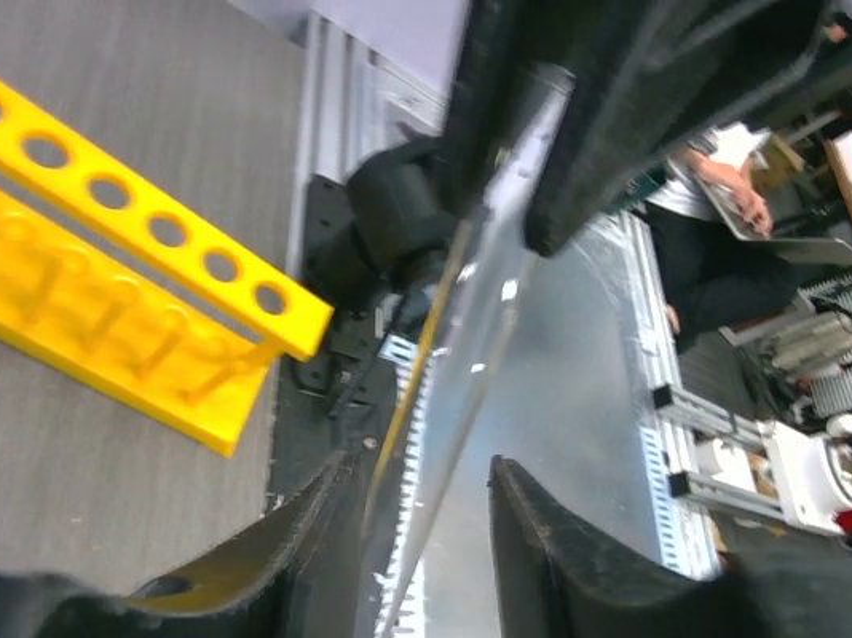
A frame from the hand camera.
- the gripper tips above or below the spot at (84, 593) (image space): Above.
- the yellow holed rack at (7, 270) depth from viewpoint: 33.8 centimeters.
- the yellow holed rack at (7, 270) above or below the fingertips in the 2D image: Above.
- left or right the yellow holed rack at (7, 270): Left.
